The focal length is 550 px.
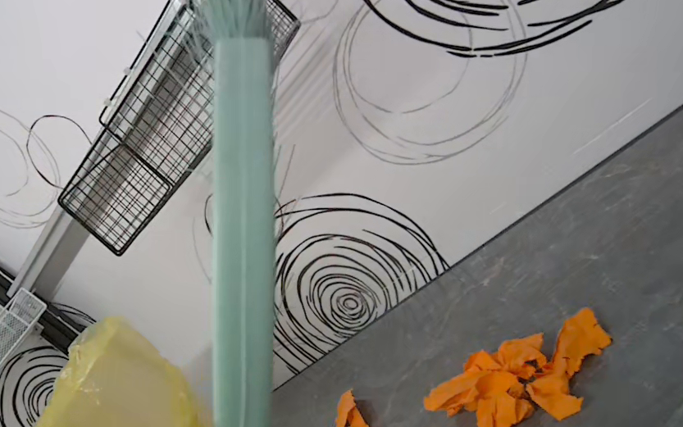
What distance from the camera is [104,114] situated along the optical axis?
2.149 ft

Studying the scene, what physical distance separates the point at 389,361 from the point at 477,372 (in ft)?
0.579

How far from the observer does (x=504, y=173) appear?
0.663m

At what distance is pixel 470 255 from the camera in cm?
66.9

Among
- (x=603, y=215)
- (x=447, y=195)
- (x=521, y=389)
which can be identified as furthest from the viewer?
(x=447, y=195)

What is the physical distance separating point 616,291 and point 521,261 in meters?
0.124

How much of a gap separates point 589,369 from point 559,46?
0.996ft

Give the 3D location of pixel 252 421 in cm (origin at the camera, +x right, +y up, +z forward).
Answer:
(-1.5, -3.2, 8.6)

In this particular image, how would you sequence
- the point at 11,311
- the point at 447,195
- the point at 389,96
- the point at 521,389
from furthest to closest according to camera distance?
the point at 11,311 > the point at 447,195 > the point at 389,96 > the point at 521,389

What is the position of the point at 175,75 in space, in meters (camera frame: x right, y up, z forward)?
(-0.198, 0.150, 0.628)

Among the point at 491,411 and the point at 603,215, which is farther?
the point at 603,215

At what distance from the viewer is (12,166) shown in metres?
0.764

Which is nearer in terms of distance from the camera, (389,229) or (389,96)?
(389,96)

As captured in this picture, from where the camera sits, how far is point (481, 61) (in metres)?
0.612

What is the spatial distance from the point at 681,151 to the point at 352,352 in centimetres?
39.9

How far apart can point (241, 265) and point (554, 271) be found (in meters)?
0.498

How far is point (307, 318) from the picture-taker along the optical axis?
82.9 cm

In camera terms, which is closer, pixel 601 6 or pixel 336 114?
pixel 601 6

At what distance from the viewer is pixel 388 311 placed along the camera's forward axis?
0.779 metres

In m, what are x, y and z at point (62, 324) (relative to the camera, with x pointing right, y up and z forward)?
(-0.507, -0.189, 0.915)

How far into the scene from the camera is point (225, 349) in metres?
0.083

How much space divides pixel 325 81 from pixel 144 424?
1.312ft

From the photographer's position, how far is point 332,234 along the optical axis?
0.750 m
